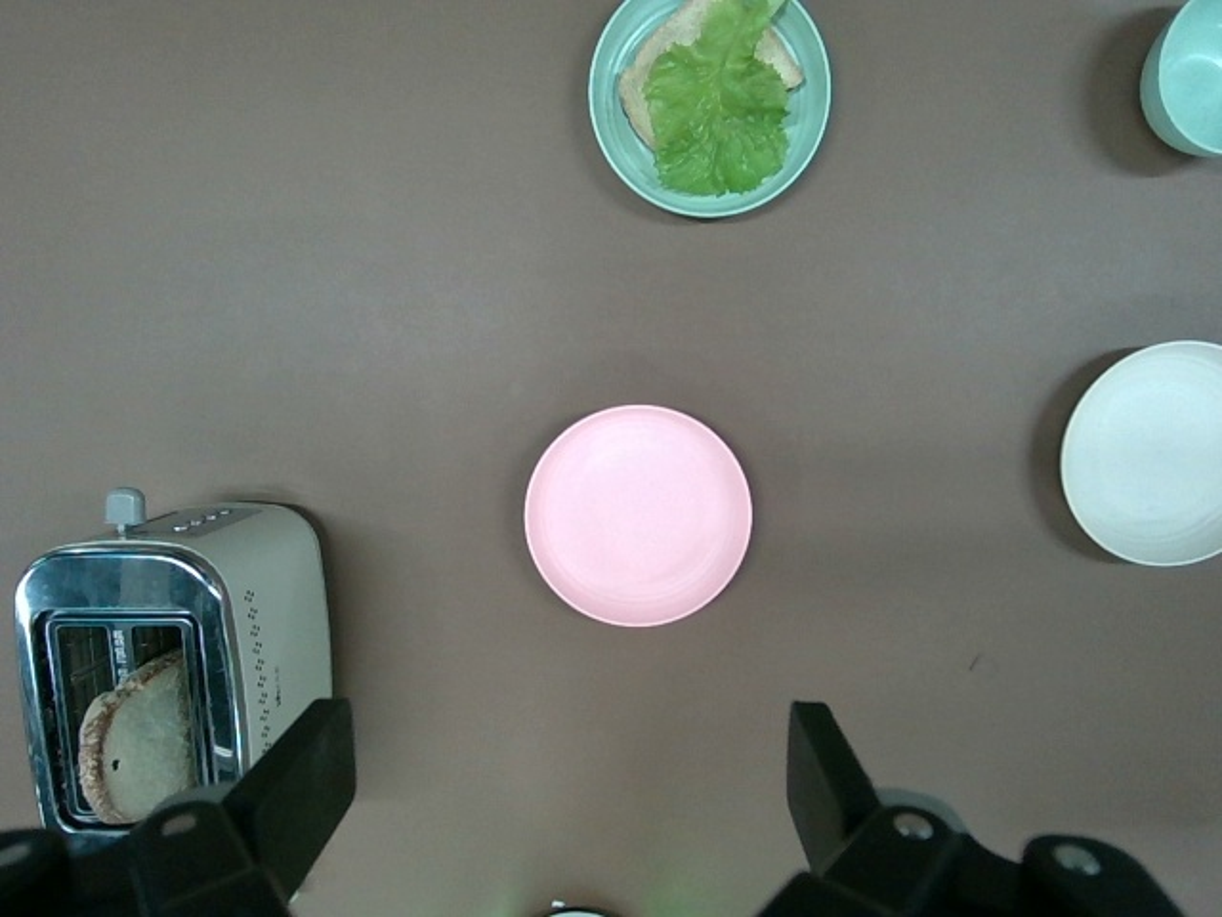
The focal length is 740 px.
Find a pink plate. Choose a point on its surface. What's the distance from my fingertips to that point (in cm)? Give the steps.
Where the fingertips would meet: pixel (570, 746), depth ≈ 16.4 cm
Pink plate: pixel (638, 497), depth ≈ 66.9 cm
Ahead = object depth - fingertip depth = 66.9 - 16.4 = 50.5 cm
Right of the fingertips ≈ 3.0 cm
Down from the fingertips ≈ -3.4 cm
Total distance = sqrt(ahead^2 + right^2 + down^2) = sqrt(50.5^2 + 3.0^2 + (-3.4)^2) = 50.7 cm
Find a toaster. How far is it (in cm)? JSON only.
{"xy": [218, 583], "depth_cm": 51.1}
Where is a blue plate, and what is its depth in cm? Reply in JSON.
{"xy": [808, 42], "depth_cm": 60.0}
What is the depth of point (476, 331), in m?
0.66
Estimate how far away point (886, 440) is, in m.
0.67
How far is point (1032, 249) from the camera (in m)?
0.64
